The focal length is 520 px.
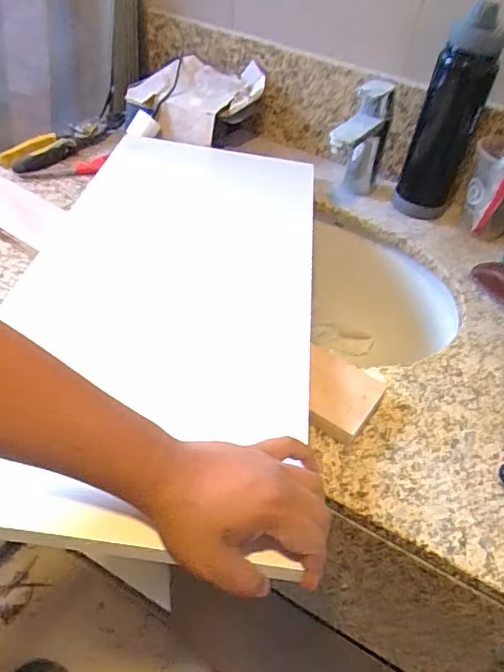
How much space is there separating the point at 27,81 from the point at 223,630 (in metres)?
1.215

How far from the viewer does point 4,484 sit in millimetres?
360

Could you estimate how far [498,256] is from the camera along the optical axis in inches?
27.24

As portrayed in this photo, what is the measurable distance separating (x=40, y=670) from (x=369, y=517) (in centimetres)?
96.1

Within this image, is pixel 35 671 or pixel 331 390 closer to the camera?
pixel 331 390

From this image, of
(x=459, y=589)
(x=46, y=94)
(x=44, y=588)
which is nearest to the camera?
(x=459, y=589)

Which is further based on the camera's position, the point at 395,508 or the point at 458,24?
the point at 458,24

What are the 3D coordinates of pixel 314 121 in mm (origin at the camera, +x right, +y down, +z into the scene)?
(107, -365, 894)

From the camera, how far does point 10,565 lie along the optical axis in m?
1.201

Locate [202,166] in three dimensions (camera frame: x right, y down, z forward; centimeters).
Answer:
(-8.2, -28.2, 87.2)

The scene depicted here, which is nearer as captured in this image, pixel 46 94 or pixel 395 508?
pixel 395 508

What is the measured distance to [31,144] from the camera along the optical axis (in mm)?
819

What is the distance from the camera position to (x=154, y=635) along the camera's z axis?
1.122 metres

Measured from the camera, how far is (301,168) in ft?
2.783

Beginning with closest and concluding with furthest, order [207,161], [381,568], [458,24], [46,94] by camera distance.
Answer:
[381,568] < [458,24] < [207,161] < [46,94]

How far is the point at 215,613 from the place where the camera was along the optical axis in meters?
1.134

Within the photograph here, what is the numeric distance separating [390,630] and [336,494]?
0.202 m

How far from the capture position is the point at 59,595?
1.173 m

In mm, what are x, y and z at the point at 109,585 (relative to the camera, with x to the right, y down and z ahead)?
(-333, 585, 1186)

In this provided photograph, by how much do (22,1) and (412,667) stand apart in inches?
48.68

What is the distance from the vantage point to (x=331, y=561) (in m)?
0.503

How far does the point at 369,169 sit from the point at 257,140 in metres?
0.229

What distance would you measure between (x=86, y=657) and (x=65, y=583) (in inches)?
6.67
